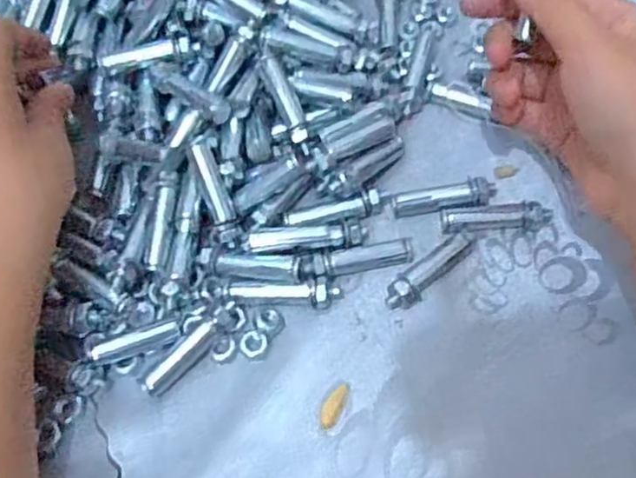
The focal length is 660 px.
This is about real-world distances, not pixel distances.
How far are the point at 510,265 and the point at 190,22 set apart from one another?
214 millimetres

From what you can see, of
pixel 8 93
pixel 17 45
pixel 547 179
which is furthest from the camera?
pixel 547 179

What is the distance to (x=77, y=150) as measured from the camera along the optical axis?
0.358 metres

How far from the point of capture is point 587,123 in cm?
26.1

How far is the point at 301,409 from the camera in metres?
0.301

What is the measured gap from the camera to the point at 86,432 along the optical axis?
295mm

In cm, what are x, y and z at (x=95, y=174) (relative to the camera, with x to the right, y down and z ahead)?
(-11.6, -3.4, 34.8)

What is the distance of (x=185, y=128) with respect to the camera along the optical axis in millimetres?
344

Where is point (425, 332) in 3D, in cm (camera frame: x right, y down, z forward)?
(5.2, 4.5, 31.5)

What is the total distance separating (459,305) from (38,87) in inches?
9.31

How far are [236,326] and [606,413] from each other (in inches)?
6.89

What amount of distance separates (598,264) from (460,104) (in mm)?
115

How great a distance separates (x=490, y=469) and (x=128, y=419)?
0.538 ft

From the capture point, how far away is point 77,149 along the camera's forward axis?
1.173 ft

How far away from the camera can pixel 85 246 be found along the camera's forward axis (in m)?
0.328

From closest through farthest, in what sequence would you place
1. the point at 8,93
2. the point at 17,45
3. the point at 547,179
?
the point at 8,93
the point at 17,45
the point at 547,179

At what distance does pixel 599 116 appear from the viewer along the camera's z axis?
0.257m

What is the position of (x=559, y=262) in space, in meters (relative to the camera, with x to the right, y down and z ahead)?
(0.122, 0.012, 0.329)

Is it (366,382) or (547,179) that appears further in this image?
(547,179)

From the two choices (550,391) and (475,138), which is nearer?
(550,391)

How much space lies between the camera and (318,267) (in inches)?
12.58

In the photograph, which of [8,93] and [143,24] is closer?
[8,93]

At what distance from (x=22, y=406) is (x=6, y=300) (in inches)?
1.68
